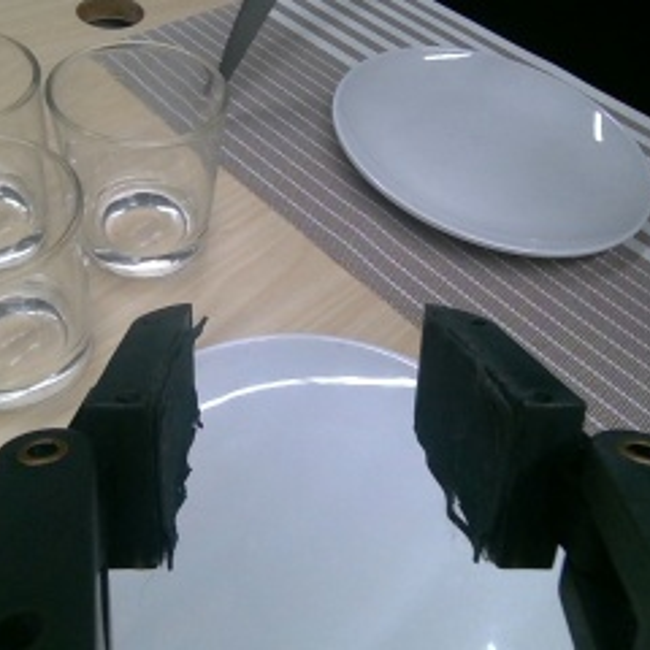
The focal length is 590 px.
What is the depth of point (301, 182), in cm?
34.4
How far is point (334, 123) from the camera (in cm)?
35.3
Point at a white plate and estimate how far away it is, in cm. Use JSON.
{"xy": [480, 142], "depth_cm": 38.2}
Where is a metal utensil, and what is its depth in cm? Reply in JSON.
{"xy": [234, 55], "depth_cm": 39.3}
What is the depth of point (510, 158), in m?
0.375
